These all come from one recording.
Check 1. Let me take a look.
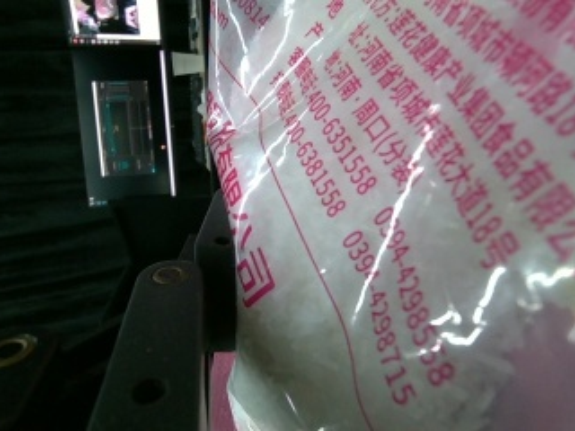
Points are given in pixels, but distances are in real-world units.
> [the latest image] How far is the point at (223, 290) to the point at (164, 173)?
1.605 metres
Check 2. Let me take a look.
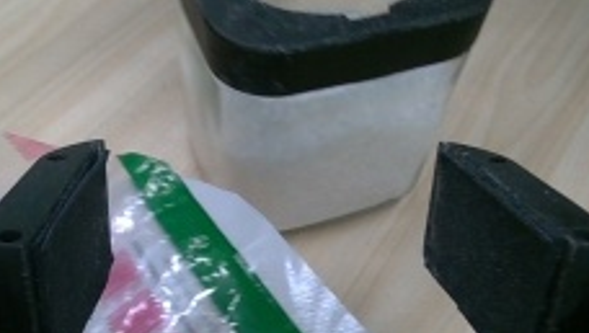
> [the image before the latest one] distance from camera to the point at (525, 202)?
0.063 metres
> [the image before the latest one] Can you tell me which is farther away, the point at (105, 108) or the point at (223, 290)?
the point at (105, 108)
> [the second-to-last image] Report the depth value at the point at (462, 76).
0.073 metres
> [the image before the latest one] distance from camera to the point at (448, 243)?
0.069 metres
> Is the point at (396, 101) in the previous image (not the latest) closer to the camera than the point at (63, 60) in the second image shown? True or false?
true
